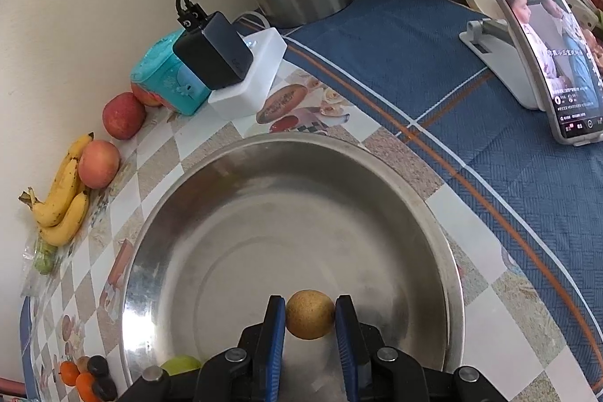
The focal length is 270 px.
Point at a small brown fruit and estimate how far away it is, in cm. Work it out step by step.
Pixel: (309, 315)
Edges: (310, 289), (310, 340)
Span in the image = 340 − 289 = 51 px
True span ≈ 2.5 cm
Depth = focal length × true span ÷ span in the image = 270 × 2.5 ÷ 51 = 13.2 cm
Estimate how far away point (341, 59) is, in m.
0.22
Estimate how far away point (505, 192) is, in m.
0.13
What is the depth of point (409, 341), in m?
0.12
